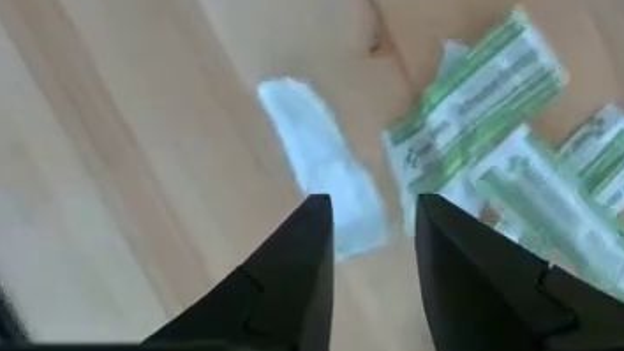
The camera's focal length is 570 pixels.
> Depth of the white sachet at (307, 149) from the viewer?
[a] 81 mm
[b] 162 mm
b
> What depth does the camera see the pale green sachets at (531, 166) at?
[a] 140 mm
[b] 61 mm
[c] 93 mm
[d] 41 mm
a
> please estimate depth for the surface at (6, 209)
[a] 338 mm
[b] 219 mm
b
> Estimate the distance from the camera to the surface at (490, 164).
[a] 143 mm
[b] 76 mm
a
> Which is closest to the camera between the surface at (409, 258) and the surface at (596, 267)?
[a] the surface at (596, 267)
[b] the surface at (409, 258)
a
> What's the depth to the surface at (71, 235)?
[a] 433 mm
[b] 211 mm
b
